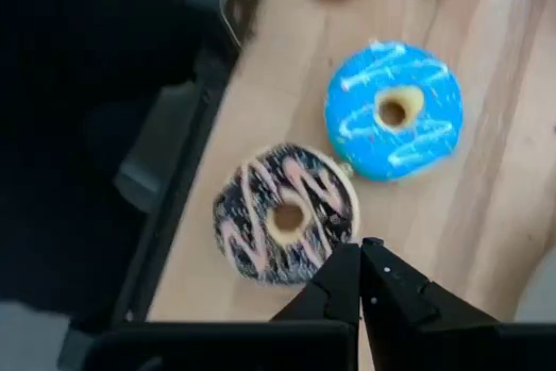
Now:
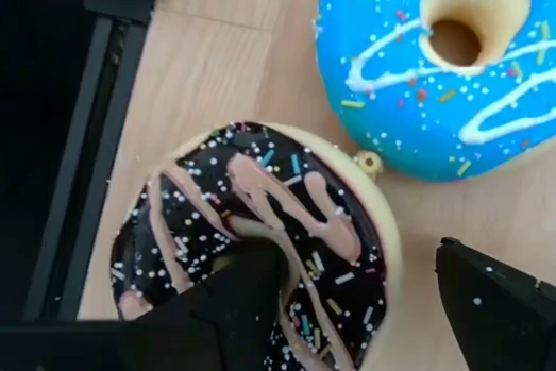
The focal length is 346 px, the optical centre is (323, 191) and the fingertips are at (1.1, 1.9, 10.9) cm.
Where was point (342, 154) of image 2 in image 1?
[334, 162]
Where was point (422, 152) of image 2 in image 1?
[371, 165]
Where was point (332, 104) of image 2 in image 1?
[329, 139]
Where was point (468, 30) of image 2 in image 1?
[400, 107]
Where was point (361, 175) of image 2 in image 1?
[343, 174]
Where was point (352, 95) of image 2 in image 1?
[340, 136]
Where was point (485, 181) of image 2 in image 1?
[403, 185]
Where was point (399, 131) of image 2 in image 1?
[360, 154]
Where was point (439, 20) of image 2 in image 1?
[385, 104]
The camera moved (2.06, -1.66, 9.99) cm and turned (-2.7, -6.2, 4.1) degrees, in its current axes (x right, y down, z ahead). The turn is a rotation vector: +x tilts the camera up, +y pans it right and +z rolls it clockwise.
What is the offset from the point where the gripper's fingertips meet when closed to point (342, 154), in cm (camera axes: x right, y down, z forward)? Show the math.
Match in image 1: (334, 162)
Lens distortion: small
Without the rotation = (334, 162) rotated by (2.7, 6.2, -4.1) degrees = (369, 143)
Parallax in x = 369 - 342 = 27 px
Pixels from centre = 369 - 323 = 46 px
Depth = (focal length * move right - pixels from centre * move ahead) / parallax = (346 * 2.06 - 46 * 9.99) / 27 = (712.76 - 459.54) / 27 = 253.22 / 27 = 9.4 cm
Right of the camera = (x - centre x) * depth / focal length = (342 - 323) * 9.4 / 346 = 0.5 cm
Down from the camera = (y - centre y) * depth / focal length = (154 - 191) * 9.4 / 346 = -1.0 cm
Offset = (right, down, depth) - fingertips = (0.5, -1.0, 9.4) - (1.1, 1.9, 10.9) = (-0.6, -2.9, -1.5) cm
Would closing now pinch that exact spot? no
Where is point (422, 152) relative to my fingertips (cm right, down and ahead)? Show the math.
Match in image 1: (371, 165)
Lens distortion: small
Without the rotation = (371, 165) rotated by (2.7, 6.2, -4.1) degrees = (408, 143)
Parallax in x = 408 - 422 = -14 px
Pixels from centre = 408 - 323 = 85 px
Depth = (focal length * move right - pixels from centre * move ahead) / parallax = (346 * 2.06 - 85 * 9.99) / (-14) = (712.76 - 849.15) / (-14) = -136.39 / (-14) = 9.7 cm
Right of the camera = (x - centre x) * depth / focal length = (422 - 323) * 9.7 / 346 = 2.8 cm
Down from the camera = (y - centre y) * depth / focal length = (152 - 191) * 9.7 / 346 = -1.1 cm
Offset = (right, down, depth) - fingertips = (2.8, -1.1, 9.7) - (1.1, 1.9, 10.9) = (1.7, -3.0, -1.2) cm
Would closing now pinch that exact spot? no
